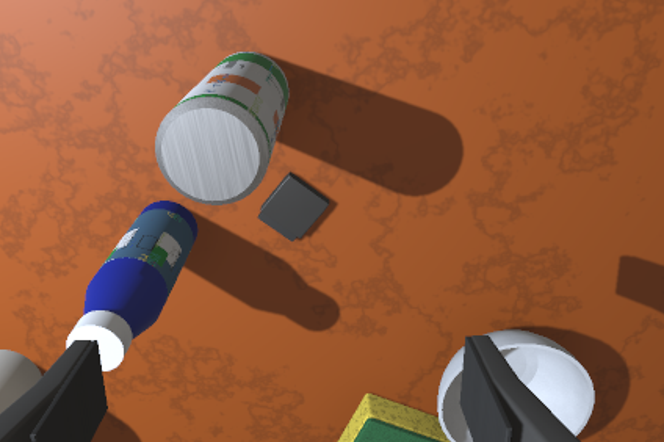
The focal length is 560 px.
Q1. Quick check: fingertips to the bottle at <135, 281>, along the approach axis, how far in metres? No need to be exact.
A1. 0.16

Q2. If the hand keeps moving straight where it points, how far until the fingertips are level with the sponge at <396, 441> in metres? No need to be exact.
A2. 0.24

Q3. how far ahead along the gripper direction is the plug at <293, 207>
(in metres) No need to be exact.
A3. 0.25

